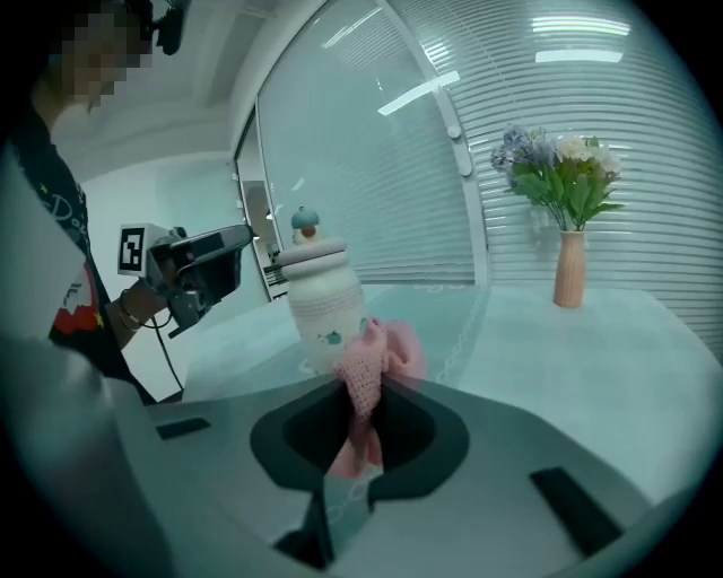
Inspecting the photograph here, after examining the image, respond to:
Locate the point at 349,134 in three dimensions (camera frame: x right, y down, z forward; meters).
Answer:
(-0.055, -0.543, 0.485)

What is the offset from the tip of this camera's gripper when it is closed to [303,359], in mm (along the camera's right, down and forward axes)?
(-96, 68, 158)

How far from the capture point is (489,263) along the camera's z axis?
0.367 m

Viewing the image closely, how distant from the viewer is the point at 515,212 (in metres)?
0.288

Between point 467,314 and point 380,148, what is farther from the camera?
point 380,148

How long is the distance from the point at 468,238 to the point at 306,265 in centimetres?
41.2

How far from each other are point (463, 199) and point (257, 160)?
86.26 inches

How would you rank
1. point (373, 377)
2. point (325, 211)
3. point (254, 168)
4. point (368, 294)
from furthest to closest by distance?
point (254, 168) → point (325, 211) → point (368, 294) → point (373, 377)

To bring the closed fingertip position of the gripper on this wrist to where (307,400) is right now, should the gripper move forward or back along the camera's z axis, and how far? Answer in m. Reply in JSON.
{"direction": "back", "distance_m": 0.039}

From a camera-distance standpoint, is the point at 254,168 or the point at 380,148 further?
the point at 254,168

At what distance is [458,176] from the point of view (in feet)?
1.125

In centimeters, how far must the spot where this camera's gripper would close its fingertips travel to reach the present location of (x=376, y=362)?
1.8

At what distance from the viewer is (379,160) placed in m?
0.462

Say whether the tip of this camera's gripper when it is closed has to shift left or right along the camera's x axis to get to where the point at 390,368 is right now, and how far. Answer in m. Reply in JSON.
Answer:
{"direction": "right", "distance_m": 0.024}

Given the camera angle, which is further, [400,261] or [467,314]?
[400,261]

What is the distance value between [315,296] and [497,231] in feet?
1.391

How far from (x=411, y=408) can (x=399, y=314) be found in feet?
0.959

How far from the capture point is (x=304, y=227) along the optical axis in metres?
0.137

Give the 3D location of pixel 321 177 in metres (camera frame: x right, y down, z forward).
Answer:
(-0.187, -0.472, 0.648)

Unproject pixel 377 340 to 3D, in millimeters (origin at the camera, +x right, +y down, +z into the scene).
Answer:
(8, 35, 109)

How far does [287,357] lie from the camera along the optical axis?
0.280m

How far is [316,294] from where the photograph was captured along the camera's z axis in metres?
0.137

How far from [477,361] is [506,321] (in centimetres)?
11.0

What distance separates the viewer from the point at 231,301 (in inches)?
65.67

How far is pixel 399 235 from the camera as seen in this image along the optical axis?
51.9 centimetres

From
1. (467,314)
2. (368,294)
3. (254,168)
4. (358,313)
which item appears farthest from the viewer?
(254,168)

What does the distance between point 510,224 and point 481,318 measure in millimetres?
244
